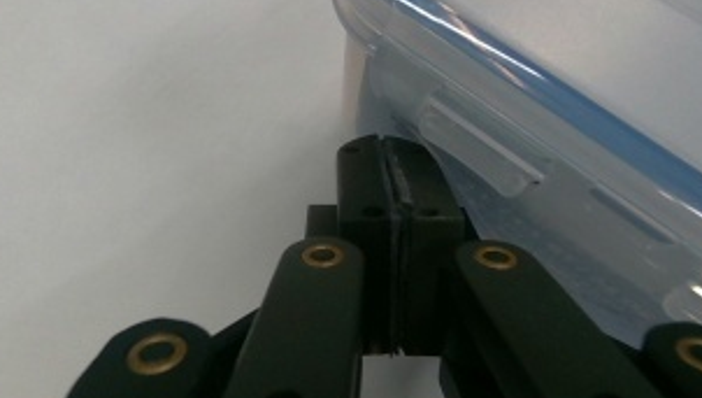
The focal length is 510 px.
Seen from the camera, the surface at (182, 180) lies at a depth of five inches.
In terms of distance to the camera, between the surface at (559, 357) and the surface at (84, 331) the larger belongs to the surface at (84, 331).
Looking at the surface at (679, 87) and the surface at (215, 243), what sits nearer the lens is the surface at (215, 243).
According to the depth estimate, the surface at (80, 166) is five inches from the camera.
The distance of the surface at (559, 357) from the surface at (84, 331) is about four inches.
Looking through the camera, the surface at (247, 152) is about five inches away.
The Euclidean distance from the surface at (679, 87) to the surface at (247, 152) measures five inches.
